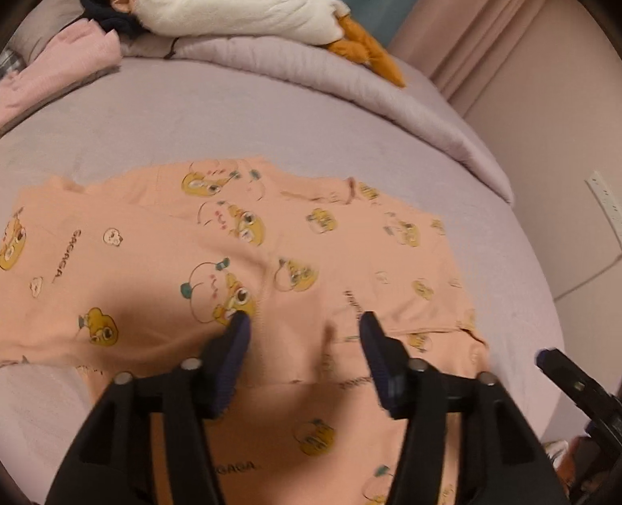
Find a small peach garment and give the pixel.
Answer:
[155,253]

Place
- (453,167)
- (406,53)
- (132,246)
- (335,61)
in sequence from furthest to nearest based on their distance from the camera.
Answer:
(406,53) → (453,167) → (335,61) → (132,246)

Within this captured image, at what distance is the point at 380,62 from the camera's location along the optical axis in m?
0.54

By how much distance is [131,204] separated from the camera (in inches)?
5.66

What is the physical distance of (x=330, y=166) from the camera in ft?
0.89

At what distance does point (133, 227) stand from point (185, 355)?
3.71 inches

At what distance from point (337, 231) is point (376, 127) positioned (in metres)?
0.32

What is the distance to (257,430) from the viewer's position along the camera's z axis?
0.10 meters

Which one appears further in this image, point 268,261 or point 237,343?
point 268,261

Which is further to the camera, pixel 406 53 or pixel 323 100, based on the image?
pixel 406 53

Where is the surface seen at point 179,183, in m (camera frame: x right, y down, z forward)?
(-0.104, -0.055, 0.171)

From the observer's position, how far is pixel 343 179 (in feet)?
0.87

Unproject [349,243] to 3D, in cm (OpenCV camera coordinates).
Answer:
(3.3, -0.7, 20.8)

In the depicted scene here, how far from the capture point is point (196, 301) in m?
0.13

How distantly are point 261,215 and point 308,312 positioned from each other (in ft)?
0.27

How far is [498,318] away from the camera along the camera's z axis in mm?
262

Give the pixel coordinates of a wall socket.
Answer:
(608, 205)

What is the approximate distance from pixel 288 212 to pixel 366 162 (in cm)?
17.4

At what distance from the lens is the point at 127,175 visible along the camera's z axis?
15.4cm
